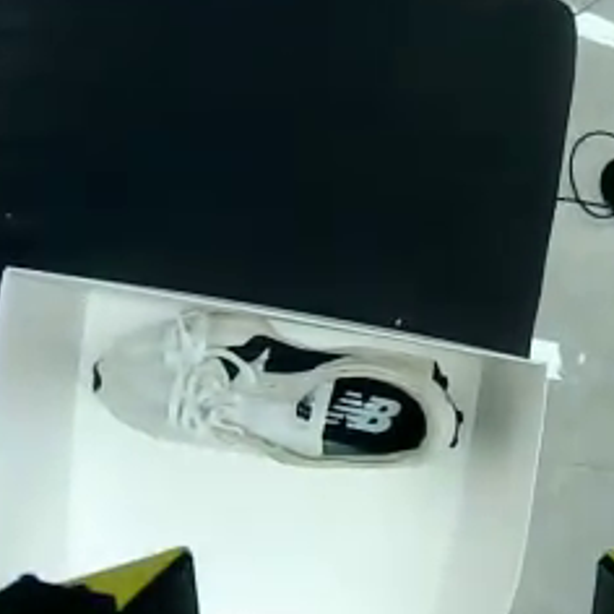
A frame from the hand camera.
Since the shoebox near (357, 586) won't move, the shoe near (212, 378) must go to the right in the image to meet it.
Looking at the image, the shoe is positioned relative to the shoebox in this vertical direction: up.
